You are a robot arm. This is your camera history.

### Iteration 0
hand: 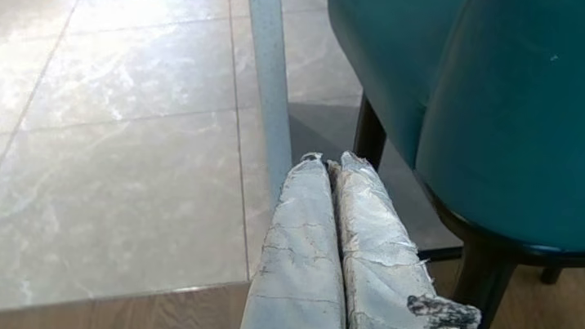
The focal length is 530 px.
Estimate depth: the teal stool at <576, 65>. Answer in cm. Its depth is about 24.4 cm.

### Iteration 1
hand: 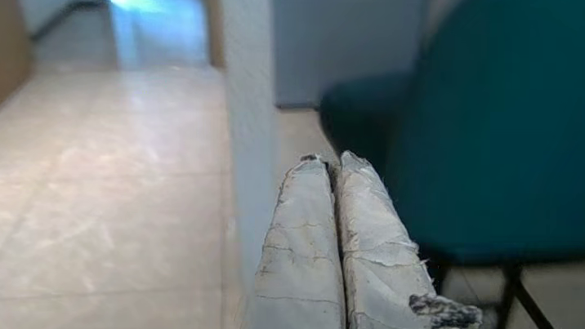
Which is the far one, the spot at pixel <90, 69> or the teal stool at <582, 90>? The spot at pixel <90, 69>, it's more distant.
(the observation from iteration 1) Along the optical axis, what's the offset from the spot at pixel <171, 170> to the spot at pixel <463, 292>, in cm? About -58.7 cm.

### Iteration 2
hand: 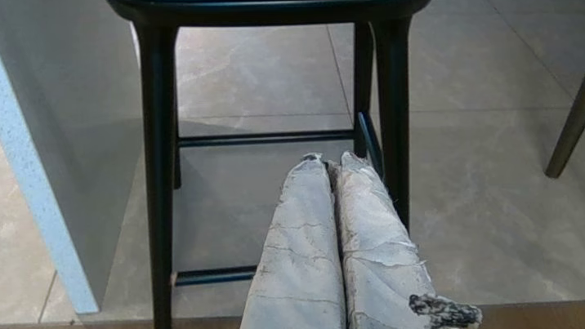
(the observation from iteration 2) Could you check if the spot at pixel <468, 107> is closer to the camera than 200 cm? yes
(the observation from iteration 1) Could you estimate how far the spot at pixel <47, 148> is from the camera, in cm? Roughly 205.2 cm from the viewpoint.
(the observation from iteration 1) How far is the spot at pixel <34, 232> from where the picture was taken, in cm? I'd say 154.3 cm.
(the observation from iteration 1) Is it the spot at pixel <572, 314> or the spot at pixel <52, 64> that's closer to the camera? the spot at pixel <572, 314>
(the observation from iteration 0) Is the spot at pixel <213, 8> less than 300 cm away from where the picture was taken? yes
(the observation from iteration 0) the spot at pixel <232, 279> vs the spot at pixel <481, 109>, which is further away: That would be the spot at pixel <232, 279>.
